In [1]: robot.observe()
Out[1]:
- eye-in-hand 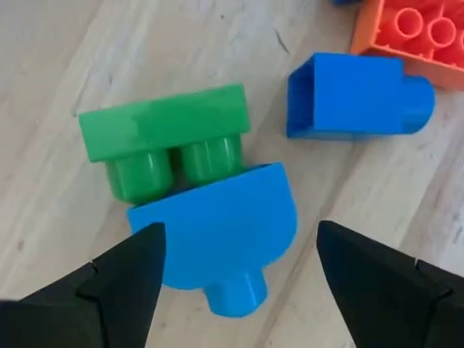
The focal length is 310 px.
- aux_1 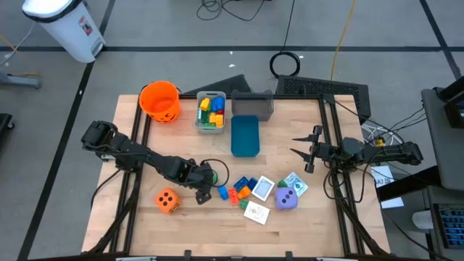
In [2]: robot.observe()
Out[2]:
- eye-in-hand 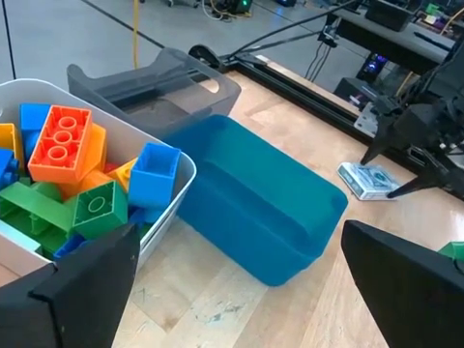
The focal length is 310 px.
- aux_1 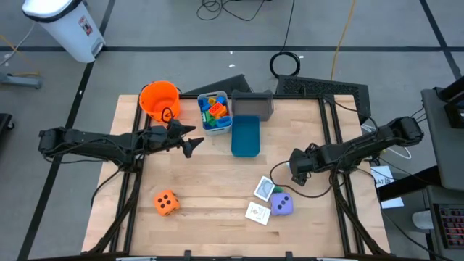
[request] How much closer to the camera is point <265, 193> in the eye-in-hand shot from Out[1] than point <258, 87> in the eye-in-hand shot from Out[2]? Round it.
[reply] 0.54 m
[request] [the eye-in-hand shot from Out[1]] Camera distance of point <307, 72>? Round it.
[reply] about 0.14 m
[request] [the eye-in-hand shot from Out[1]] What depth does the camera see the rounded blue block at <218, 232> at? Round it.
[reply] about 0.12 m
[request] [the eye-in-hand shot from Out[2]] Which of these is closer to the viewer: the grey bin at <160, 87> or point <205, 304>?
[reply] point <205, 304>
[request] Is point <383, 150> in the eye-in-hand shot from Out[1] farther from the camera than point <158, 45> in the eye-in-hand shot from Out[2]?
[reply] no
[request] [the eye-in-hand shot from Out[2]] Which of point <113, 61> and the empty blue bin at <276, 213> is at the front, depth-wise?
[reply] the empty blue bin at <276, 213>
